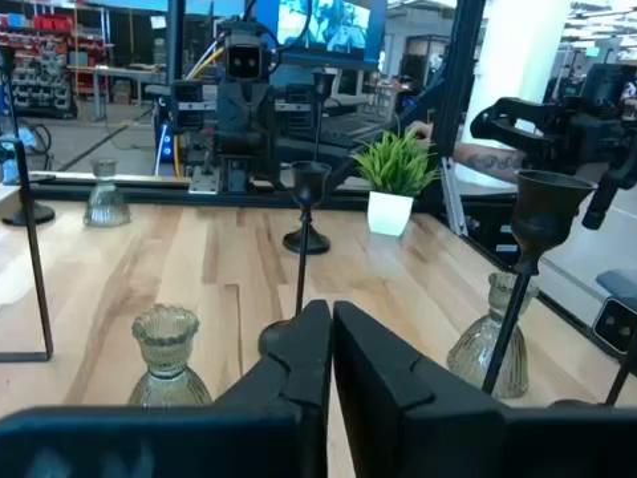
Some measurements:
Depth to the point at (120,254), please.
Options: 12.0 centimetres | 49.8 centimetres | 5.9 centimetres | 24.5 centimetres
49.8 centimetres

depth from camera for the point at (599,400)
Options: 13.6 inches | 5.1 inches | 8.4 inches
13.6 inches

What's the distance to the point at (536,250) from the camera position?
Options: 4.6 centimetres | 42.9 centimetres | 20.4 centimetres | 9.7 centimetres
20.4 centimetres

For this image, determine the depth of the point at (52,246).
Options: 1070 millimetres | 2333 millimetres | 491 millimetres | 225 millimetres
491 millimetres

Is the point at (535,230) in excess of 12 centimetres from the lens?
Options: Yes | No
Yes

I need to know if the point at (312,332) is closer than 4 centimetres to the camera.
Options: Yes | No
No

